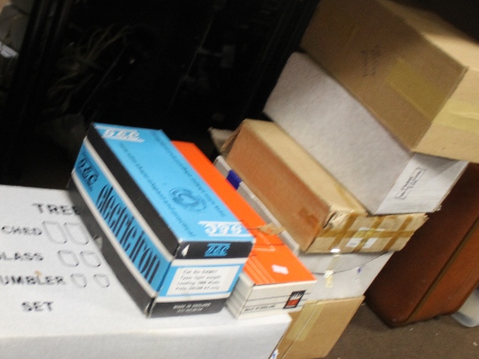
The width of the blue dlc box at (x=157, y=222) is 15 cm.
Checking the white cardboard box at (x=81, y=299) against the brown cardboard box at (x=311, y=195), the one with less depth is the white cardboard box.
The actual distance between the blue dlc box at (x=157, y=222) and the brown cardboard box at (x=311, y=195) is close to 27 cm.
